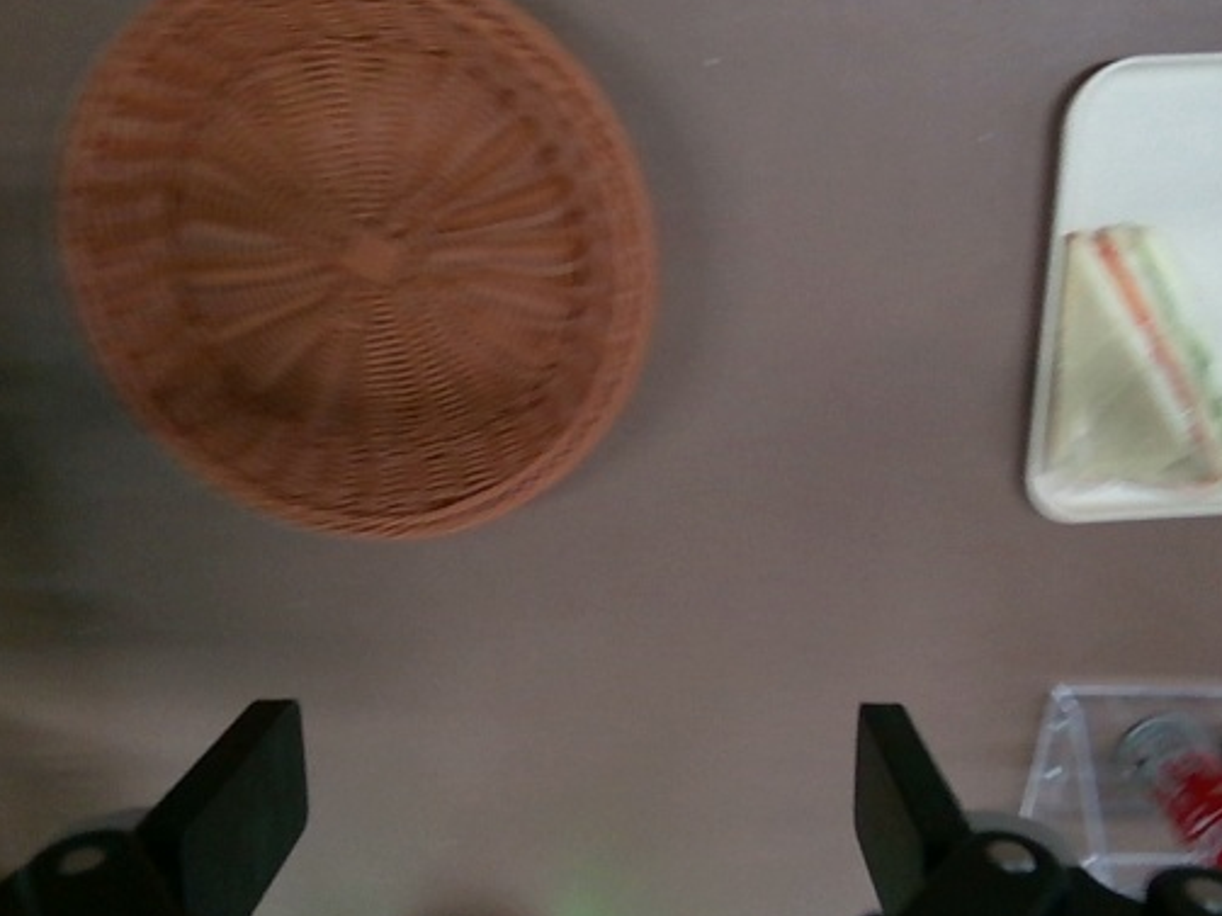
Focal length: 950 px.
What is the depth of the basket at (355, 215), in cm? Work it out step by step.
True span ≈ 29.0 cm
Opposite edges: (61, 226), (653, 257)
Span in pixels = √((653 - 61)² + (257 - 226)²) = 593 px
Distance = focal length × true span / span in pixels = 950 × 29.0 / 593 = 46.5 cm
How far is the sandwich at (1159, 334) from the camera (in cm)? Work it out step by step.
True span ≈ 14.1 cm
Opposite edges: (1152, 483), (1164, 248)
Span in pixels = √((1164 - 1152)² + (483 - 248)²) = 235 px
Distance = focal length × true span / span in pixels = 950 × 14.1 / 235 = 57.0 cm
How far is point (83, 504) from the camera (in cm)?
56.7
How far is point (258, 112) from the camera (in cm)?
47.5
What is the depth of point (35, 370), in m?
0.535
